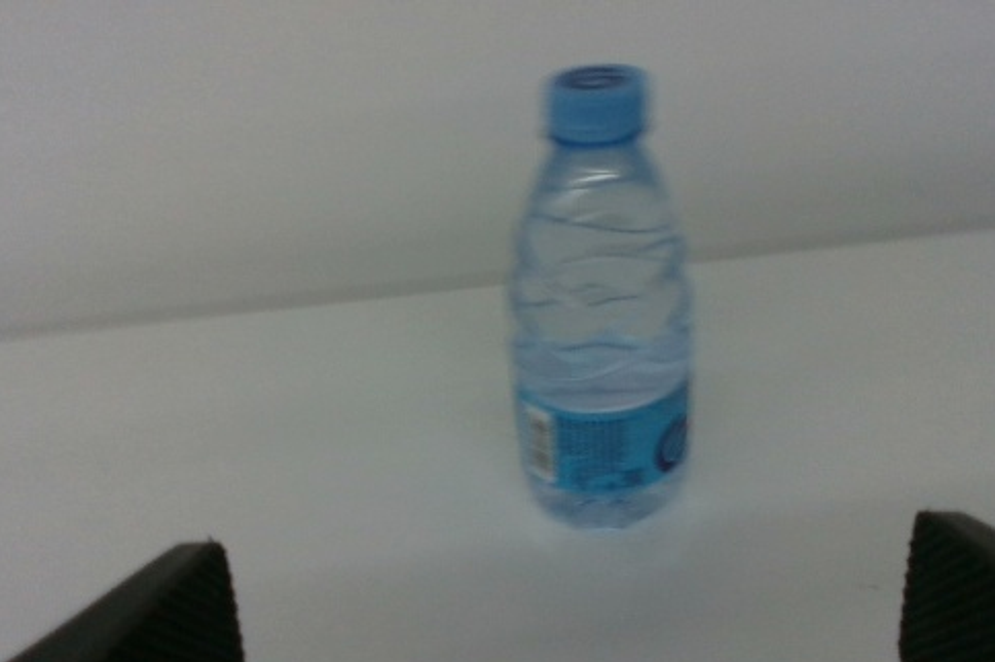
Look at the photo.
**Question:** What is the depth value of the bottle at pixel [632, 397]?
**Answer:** It's about 30.3 centimeters away.

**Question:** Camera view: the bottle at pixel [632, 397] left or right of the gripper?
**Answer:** Going by the photo, right.

